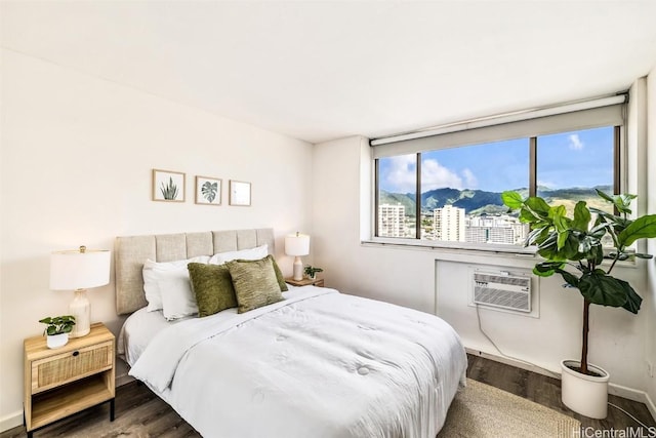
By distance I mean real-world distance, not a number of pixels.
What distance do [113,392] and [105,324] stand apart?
1.79 ft

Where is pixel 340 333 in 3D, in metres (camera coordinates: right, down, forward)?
(0.09, 0.76, 1.91)

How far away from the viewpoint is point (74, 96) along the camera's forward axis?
2.14 metres

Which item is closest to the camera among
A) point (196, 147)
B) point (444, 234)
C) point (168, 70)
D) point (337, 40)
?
point (337, 40)

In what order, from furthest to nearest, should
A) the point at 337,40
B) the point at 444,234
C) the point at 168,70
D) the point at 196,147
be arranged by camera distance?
the point at 444,234 → the point at 196,147 → the point at 168,70 → the point at 337,40

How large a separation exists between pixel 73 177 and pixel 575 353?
4340 mm

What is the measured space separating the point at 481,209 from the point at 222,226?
287 centimetres

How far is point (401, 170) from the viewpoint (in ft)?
12.6

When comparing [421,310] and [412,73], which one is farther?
[421,310]

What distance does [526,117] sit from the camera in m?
2.78

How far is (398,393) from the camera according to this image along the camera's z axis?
1403 millimetres

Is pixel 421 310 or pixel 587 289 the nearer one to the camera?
pixel 587 289

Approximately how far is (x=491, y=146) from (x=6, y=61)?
412cm

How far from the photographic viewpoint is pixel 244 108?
9.29 ft

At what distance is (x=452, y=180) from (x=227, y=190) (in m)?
2.62

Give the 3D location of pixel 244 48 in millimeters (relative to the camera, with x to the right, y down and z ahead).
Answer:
(-529, -1078, 1820)

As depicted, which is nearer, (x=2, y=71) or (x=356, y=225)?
(x=2, y=71)

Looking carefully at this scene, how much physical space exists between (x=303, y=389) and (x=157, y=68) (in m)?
2.31

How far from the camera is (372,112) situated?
9.59ft

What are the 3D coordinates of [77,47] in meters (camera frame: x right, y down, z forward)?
(-1.62, -1.10, 1.85)

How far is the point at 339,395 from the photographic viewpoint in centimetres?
130

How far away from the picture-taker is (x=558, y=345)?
259 centimetres

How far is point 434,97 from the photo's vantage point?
2.55 m
